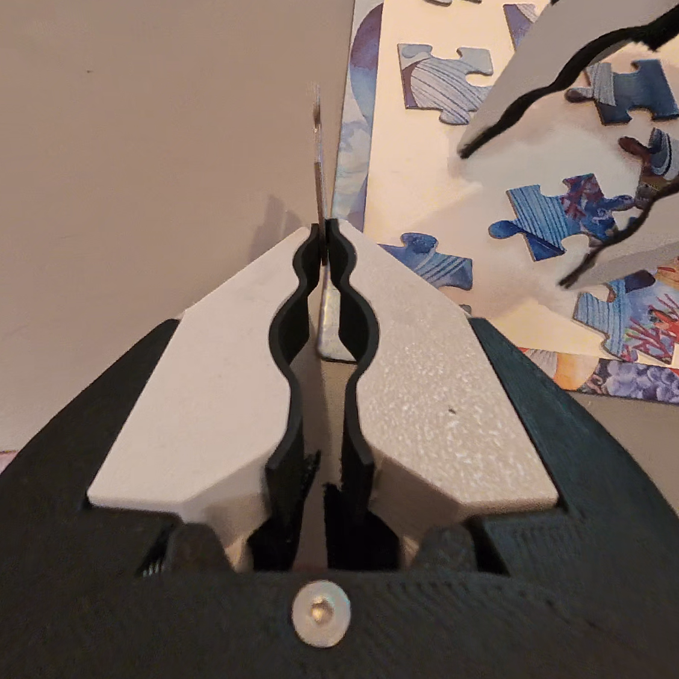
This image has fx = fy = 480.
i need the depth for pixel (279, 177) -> 18.9 centimetres.
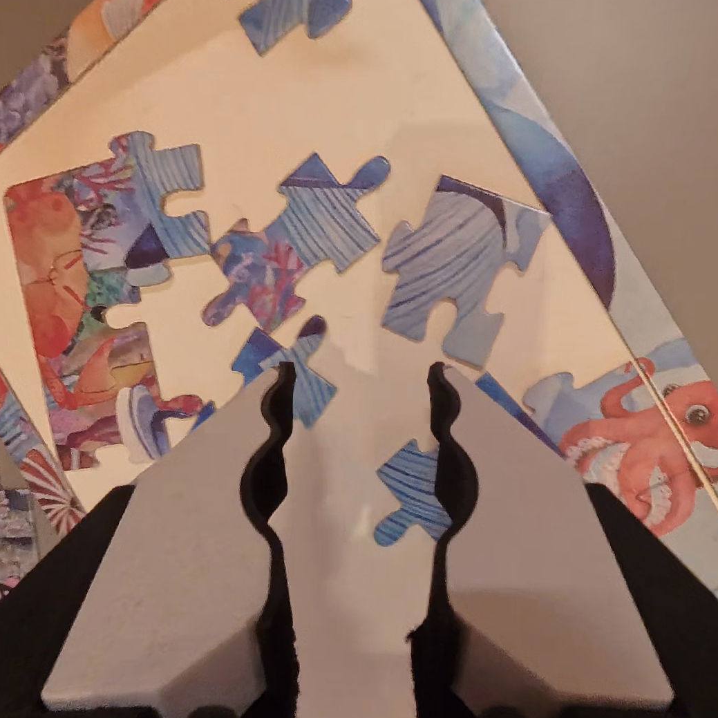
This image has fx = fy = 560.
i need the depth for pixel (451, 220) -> 17.1 centimetres.
